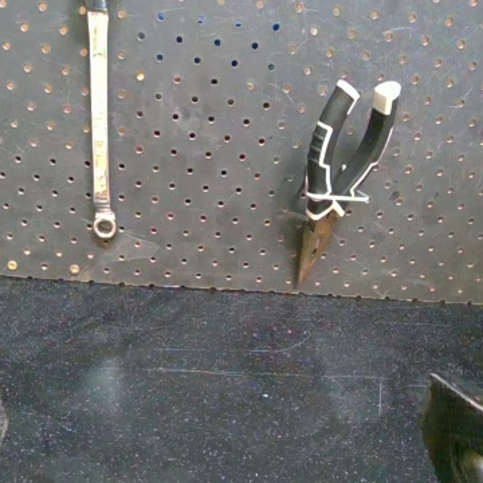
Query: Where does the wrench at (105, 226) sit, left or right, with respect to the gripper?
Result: Left
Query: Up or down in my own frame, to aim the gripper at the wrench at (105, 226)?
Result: Down
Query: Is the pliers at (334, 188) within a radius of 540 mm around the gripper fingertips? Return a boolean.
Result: True
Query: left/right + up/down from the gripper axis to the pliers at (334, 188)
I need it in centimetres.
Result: Right: 8.2 cm, down: 3.3 cm
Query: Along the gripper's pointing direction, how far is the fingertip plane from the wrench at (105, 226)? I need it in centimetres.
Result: About 24.7 cm
